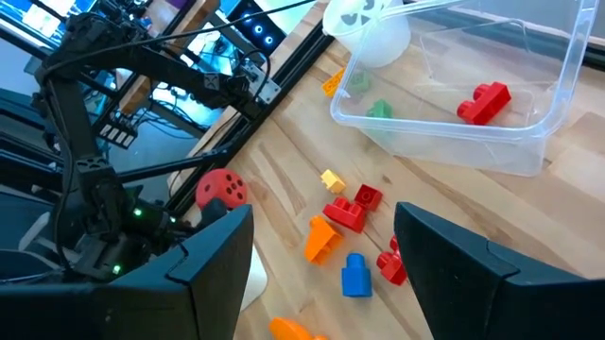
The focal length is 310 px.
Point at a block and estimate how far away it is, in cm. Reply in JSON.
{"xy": [355, 279], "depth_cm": 42.9}
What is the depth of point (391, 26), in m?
0.542
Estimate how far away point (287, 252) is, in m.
0.557
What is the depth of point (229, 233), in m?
0.081
